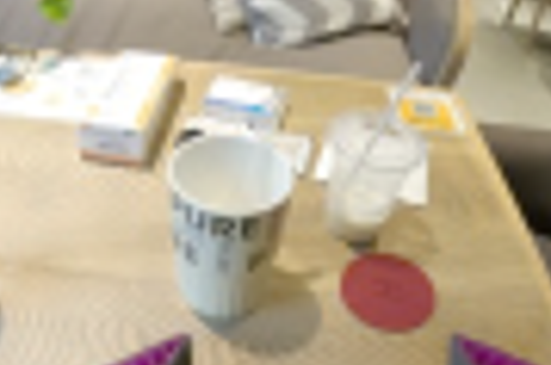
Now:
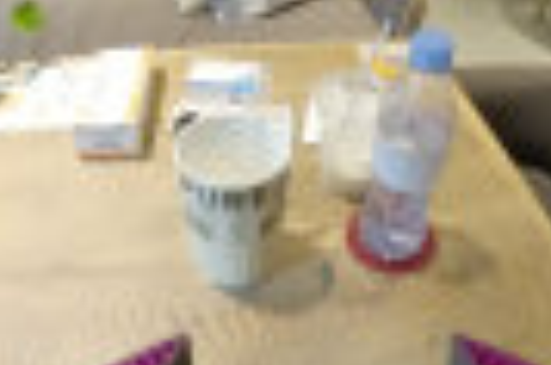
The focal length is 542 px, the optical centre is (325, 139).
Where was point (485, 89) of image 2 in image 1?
[512, 151]
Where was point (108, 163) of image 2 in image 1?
[109, 167]
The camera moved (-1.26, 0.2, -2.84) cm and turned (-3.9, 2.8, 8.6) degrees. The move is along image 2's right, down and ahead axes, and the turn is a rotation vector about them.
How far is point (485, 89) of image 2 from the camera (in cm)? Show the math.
Match in image 1: (512, 151)
Lens distortion: too large to triangulate
Depth by eye ≈ 96.6 cm
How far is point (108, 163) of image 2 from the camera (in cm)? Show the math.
Match in image 1: (109, 167)
Lens distortion: too large to triangulate
Depth by eye ≈ 56.4 cm
